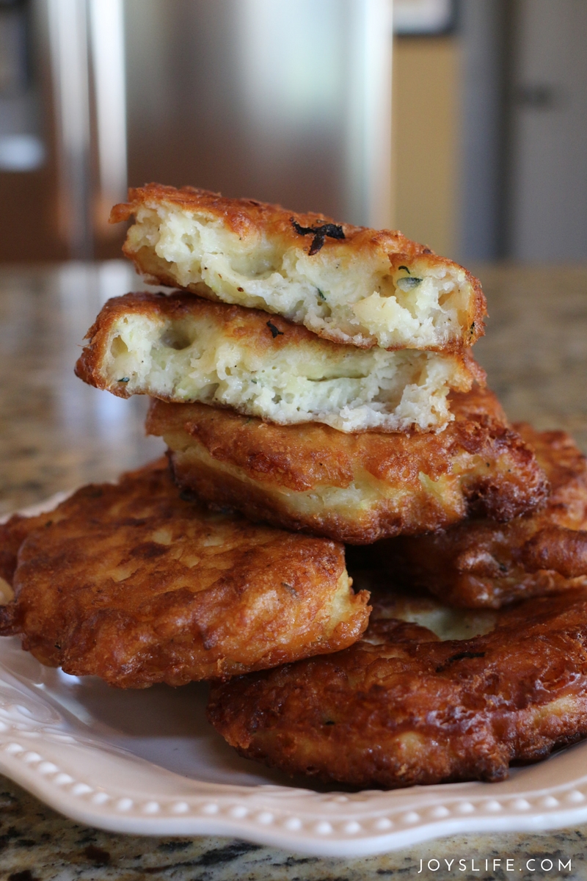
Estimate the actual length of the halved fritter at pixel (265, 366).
0.073m
